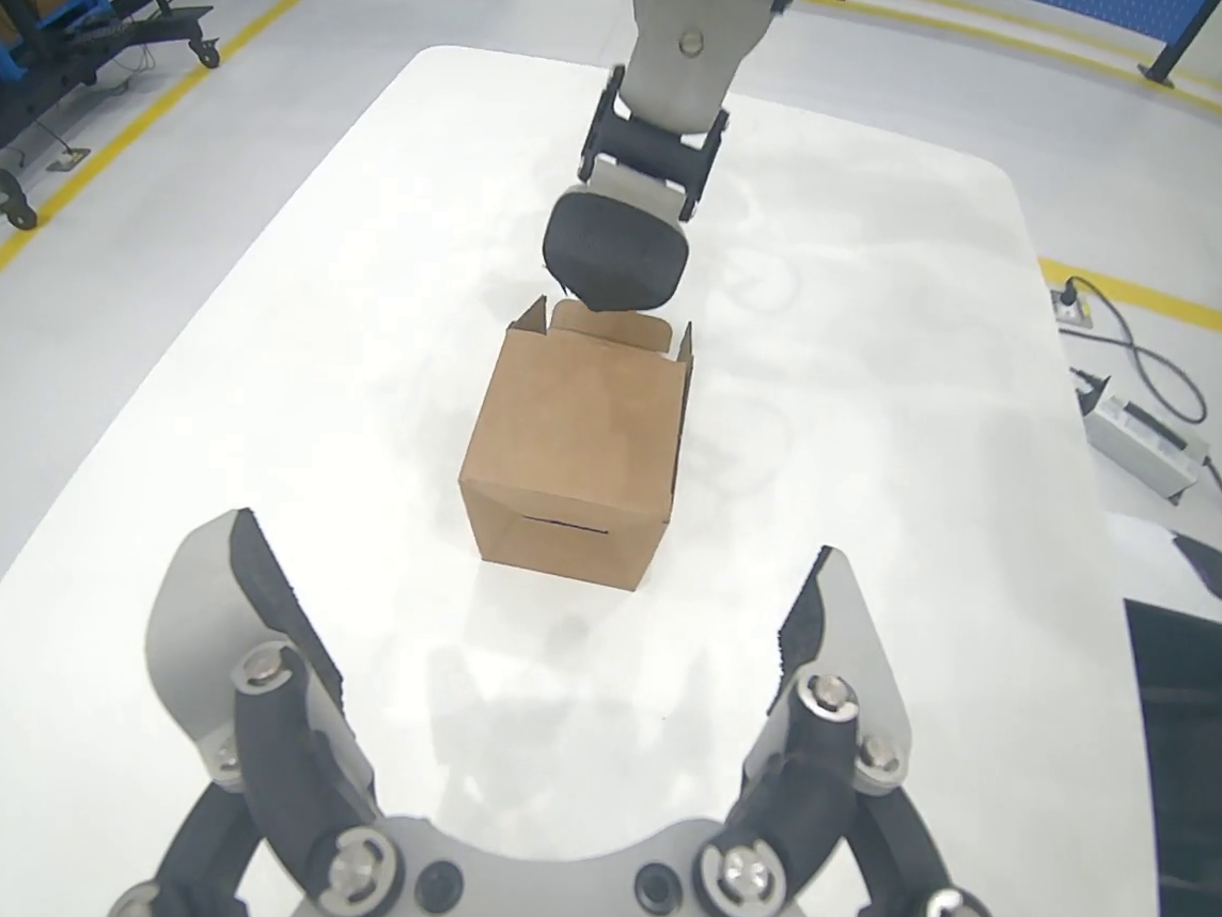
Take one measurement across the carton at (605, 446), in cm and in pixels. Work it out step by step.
Real size ~ 8.0 cm
Opposite edges: (478, 419), (677, 462)
Size in the image = sqrt((677 - 478)**2 + (462 - 419)**2) = 204 px
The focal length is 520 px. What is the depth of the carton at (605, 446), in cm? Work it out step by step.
Distance from the camera = focal length * real size / size in the image = 520 * 8.0 / 204 = 20.4 cm
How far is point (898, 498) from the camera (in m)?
0.289
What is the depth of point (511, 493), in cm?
19.6
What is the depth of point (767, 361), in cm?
33.0
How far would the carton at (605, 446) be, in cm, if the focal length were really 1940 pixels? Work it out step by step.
Distance from the camera = focal length * real size / size in the image = 1940 * 8.0 / 204 = 76.1 cm
